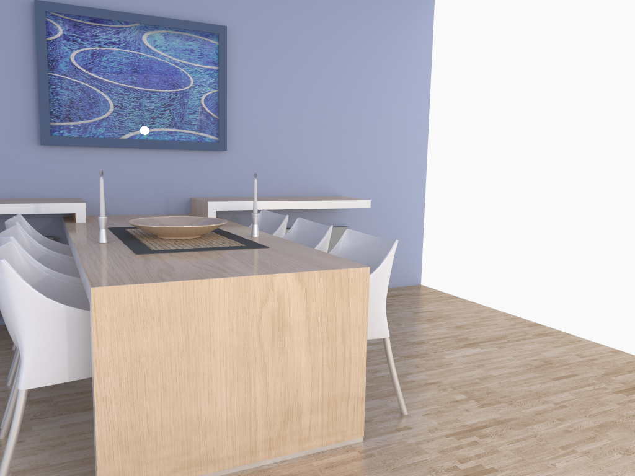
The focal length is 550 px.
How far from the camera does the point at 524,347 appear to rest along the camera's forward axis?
3445mm

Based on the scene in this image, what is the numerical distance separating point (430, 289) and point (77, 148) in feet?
10.3

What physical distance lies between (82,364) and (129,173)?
2309 millimetres

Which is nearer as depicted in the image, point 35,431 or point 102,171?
point 35,431

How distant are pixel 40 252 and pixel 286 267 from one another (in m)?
1.36

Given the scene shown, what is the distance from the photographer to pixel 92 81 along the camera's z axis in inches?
144

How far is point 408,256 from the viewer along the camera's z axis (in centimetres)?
511

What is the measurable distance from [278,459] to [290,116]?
2.96 meters

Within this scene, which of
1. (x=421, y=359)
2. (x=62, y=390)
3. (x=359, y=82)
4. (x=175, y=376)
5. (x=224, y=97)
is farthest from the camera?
(x=359, y=82)

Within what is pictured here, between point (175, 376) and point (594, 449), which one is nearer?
point (175, 376)

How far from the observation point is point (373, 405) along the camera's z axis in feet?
8.41

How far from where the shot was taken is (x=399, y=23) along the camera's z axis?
4745 mm

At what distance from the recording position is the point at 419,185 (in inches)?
199

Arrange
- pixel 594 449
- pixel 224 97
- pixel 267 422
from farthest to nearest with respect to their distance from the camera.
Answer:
1. pixel 224 97
2. pixel 594 449
3. pixel 267 422

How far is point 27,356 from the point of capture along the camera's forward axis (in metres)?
1.77

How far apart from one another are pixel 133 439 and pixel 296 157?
301 centimetres

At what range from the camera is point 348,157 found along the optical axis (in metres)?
4.69

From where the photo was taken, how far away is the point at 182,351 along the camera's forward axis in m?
1.84

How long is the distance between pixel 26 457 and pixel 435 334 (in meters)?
2.47

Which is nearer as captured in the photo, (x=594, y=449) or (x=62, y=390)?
(x=594, y=449)

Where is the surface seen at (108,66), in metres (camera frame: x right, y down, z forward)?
(-1.41, -1.15, 3.70)

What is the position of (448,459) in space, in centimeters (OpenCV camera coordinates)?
(50, 85, 210)

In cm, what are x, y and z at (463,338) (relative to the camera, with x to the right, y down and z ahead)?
(95, 66, 359)
